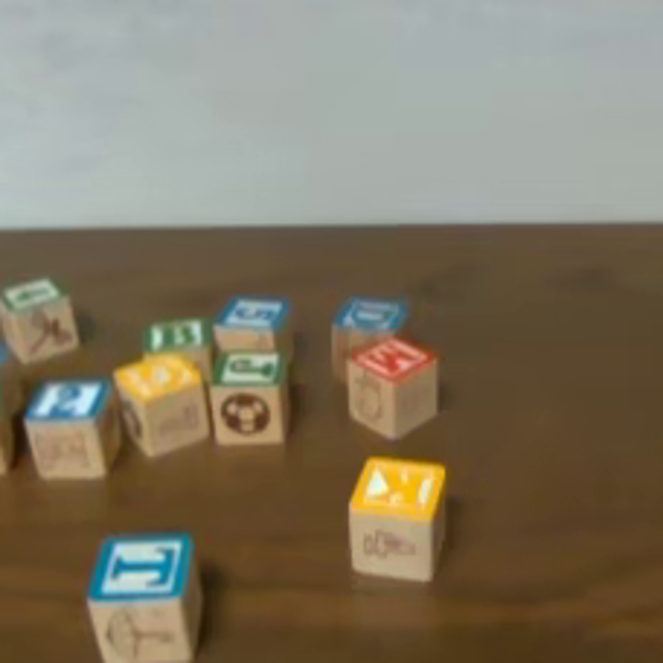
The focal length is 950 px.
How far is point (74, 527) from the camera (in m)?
0.370
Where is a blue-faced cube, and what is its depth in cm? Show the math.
Pixel: (71, 420)
Endpoints: (74, 382), (74, 478)
Size in pixels = 478 - 382 = 96 px
True size ≈ 4.0 cm
Distance = focal length × true size / size in pixels = 950 × 4.0 / 96 = 39.6 cm
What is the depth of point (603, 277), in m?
0.543
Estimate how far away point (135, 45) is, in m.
0.556
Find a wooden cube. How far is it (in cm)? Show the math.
Pixel: (394, 510)
Endpoints: (390, 578), (403, 459)
Size in pixels = √((403 - 390)² + (578 - 459)²) = 120 px
True size ≈ 4.3 cm
Distance = focal length × true size / size in pixels = 950 × 4.3 / 120 = 34.0 cm
